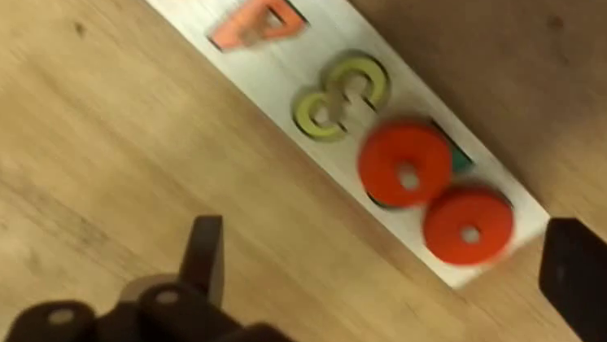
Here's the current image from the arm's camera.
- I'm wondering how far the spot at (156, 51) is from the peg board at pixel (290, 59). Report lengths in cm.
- 5.5 centimetres.
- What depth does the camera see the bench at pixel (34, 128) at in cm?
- 25.7 centimetres.
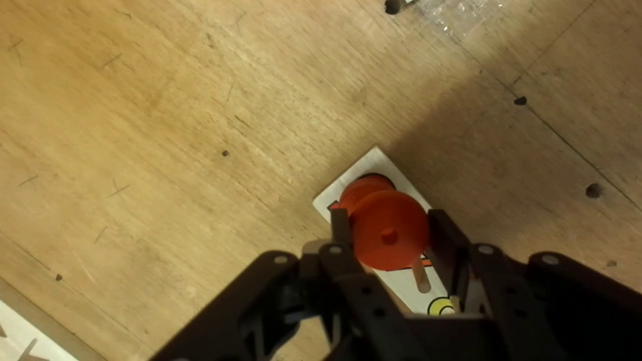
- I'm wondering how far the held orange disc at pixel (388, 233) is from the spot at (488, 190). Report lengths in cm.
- 9.6 centimetres.
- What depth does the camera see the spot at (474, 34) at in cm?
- 20.4 centimetres.
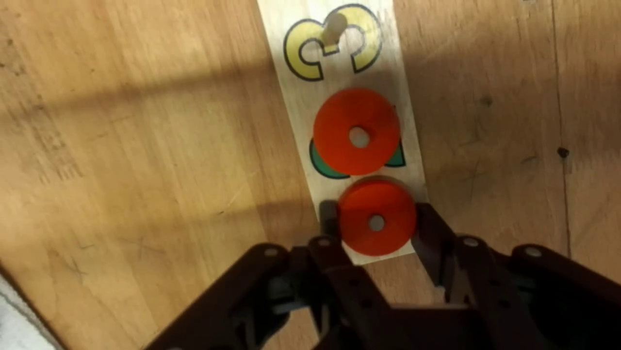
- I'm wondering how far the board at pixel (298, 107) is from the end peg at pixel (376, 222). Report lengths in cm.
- 6.4 centimetres.
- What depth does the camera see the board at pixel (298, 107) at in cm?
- 16.6 centimetres.
